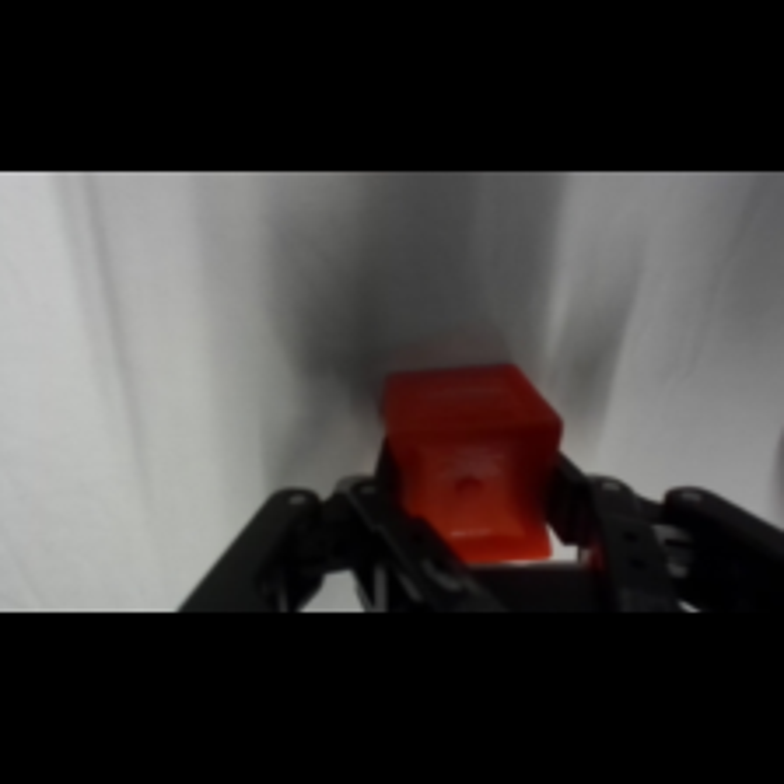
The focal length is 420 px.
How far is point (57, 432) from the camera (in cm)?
18.8
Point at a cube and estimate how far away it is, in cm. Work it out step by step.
Location: (467, 460)
Edge pixels: (397, 463), (551, 463)
Span in the image = 551 - 397 = 154 px
True span ~ 4.7 cm
Distance from the camera = focal length * true span / span in the image = 420 * 4.7 / 154 = 12.8 cm
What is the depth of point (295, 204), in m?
0.15
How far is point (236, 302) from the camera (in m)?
0.17
